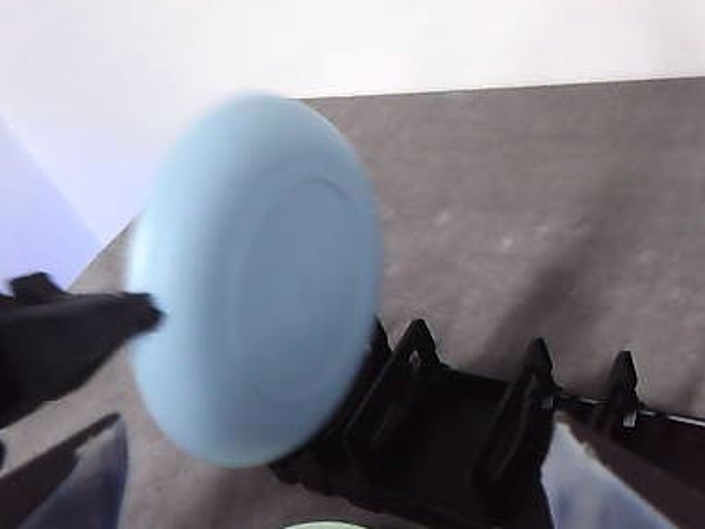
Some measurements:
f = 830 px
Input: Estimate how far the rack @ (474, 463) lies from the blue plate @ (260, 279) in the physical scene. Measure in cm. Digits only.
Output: 18.4
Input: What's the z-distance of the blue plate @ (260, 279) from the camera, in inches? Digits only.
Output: 16.0
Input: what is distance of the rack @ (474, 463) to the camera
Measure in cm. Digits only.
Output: 49.6
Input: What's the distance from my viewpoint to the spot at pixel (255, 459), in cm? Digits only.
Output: 45.0
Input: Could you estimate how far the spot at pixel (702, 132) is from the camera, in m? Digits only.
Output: 0.711
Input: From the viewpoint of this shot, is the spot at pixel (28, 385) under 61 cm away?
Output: yes
